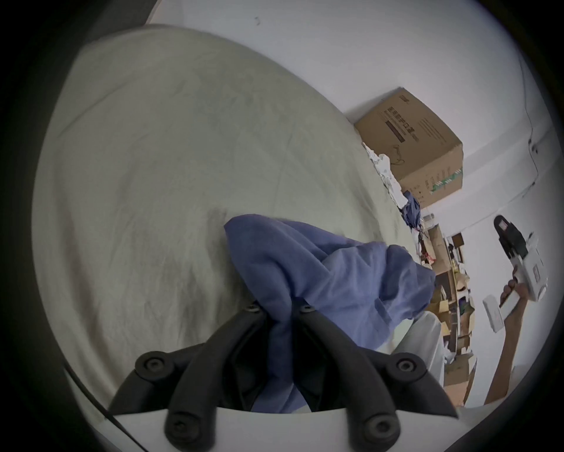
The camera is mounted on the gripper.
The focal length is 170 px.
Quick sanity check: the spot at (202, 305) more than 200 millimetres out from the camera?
No.
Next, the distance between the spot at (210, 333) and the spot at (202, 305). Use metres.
0.020 metres.
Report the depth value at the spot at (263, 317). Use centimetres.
8.0 centimetres.
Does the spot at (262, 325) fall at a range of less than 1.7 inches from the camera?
No.
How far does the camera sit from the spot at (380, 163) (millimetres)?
699 millimetres.
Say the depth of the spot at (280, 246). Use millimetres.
111 millimetres.
